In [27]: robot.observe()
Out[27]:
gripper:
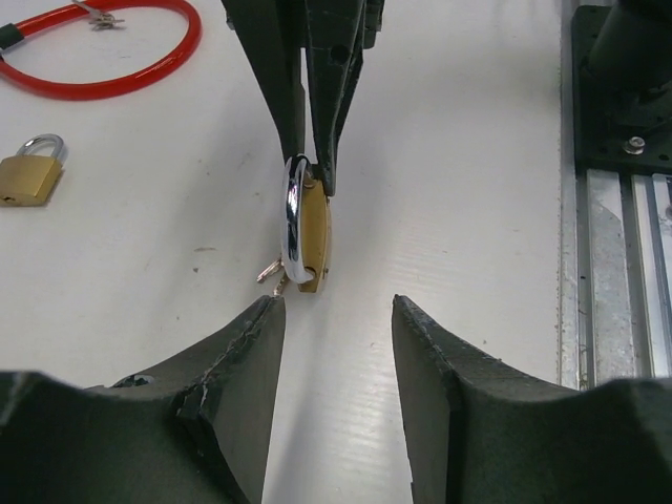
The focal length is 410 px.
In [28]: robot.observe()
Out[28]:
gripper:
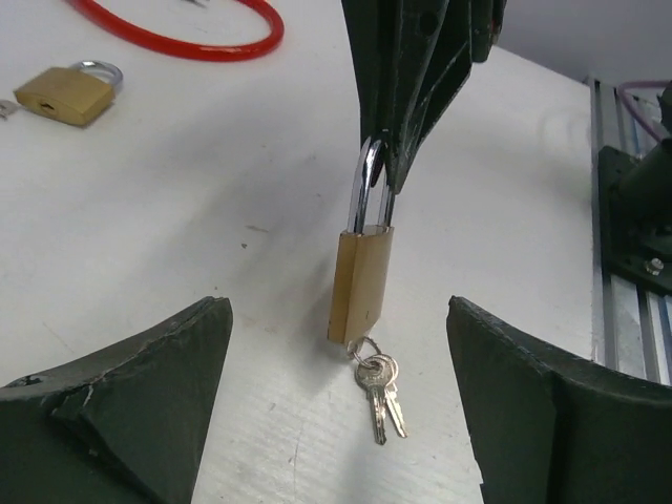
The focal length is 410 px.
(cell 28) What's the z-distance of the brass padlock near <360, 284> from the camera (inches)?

7 inches.

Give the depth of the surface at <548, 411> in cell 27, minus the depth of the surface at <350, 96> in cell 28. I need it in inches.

-14 inches.

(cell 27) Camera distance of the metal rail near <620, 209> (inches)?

11 inches.

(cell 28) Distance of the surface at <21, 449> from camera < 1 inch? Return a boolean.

False

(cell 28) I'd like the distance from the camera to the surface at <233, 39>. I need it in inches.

16 inches.

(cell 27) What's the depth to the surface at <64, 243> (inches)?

12 inches.

